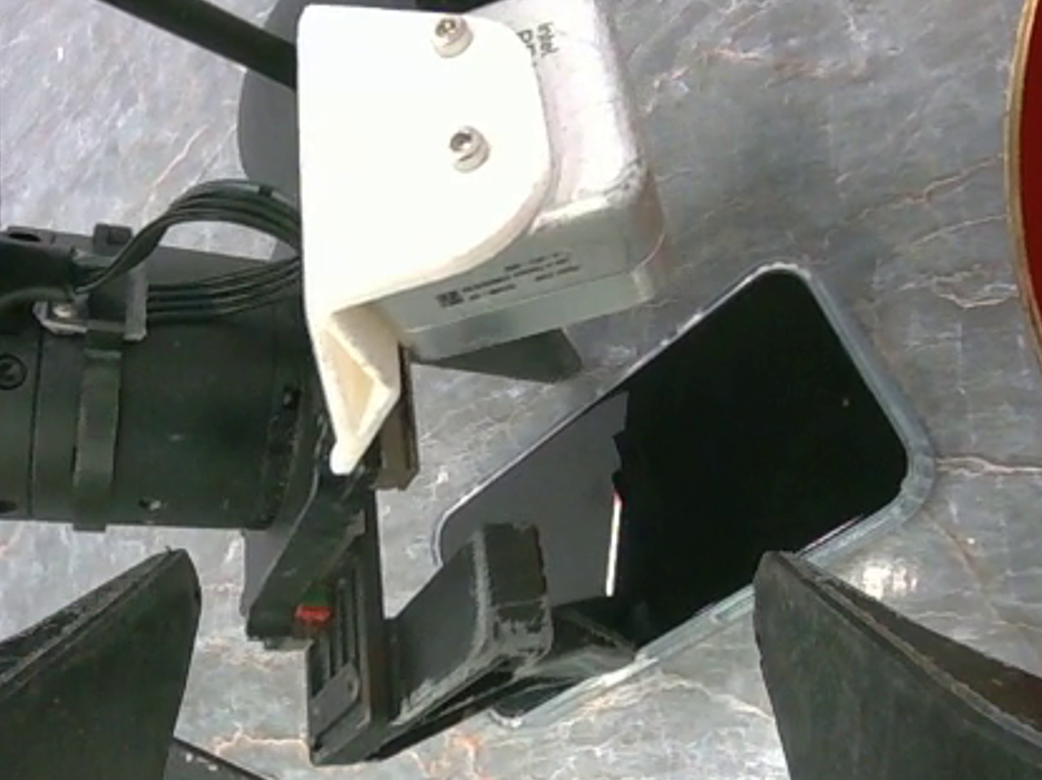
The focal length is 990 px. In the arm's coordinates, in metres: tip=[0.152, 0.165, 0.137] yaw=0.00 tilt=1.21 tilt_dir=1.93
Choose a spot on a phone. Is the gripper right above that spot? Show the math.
Phone: pixel (771, 461)
Where the gripper would land: (494, 576)
Offset right in the picture: about -0.009 m (measured in the arm's xy plane; from this camera angle, the point appears right of the landing spot)
Offset up in the picture: about 0.033 m
Picture right, in the arm's axes = (cos(yaw), sin(yaw)) = (cos(0.00), sin(0.00)) = (1.000, 0.000)
Picture up, in the arm's axes = (-sin(yaw), cos(yaw)) = (0.000, 1.000)
Move = offset right * picture right + offset up * picture up = -0.009 * (1.000, 0.000) + 0.033 * (0.000, 1.000) = (-0.009, 0.033) m
Target = tip + move = (0.152, 0.165) + (-0.009, 0.033) = (0.143, 0.198) m
Distance to move = sqrt((-0.009)^2 + 0.033^2) = 0.034 m
Lined up (within 0.02 m)? 0.034 >= 0.02, so no
